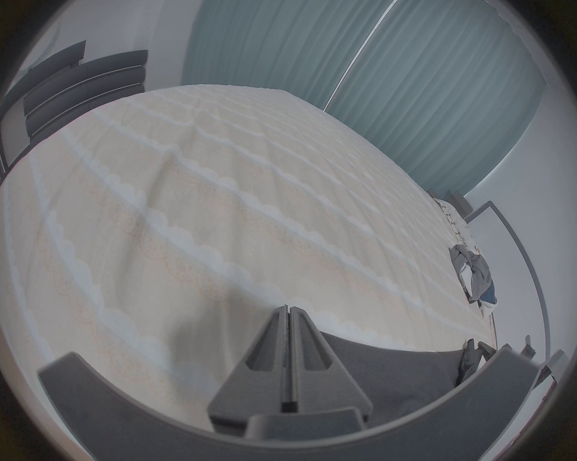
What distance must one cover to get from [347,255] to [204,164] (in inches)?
8.09

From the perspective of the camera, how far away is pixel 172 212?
11.9 centimetres

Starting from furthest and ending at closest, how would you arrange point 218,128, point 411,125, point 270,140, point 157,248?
1. point 411,125
2. point 270,140
3. point 218,128
4. point 157,248

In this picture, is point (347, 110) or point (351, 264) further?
point (347, 110)

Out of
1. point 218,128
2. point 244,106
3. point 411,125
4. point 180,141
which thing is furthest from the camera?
point 411,125

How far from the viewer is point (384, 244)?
0.773 ft

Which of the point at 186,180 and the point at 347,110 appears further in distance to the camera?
the point at 347,110

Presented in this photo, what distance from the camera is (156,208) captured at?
0.113 m

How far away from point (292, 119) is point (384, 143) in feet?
3.867

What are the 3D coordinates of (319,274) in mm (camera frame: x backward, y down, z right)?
(-150, 43, 32)

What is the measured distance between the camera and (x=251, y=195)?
6.66 inches

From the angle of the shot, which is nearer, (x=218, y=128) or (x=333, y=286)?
(x=333, y=286)

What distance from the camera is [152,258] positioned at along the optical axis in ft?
0.305

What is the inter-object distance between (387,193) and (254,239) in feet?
1.384

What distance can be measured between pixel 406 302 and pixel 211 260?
25.6cm

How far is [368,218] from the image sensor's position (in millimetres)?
257

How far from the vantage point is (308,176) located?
244 mm

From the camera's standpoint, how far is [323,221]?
0.197m

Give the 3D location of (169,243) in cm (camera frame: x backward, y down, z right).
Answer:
(-10.5, 1.0, -9.4)

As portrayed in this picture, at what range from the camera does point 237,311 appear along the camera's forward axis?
10.2 cm

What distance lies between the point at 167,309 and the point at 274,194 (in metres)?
0.157

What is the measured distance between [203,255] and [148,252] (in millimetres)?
44

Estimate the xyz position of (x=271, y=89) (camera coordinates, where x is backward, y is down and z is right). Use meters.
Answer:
(-0.689, -0.799, -0.092)
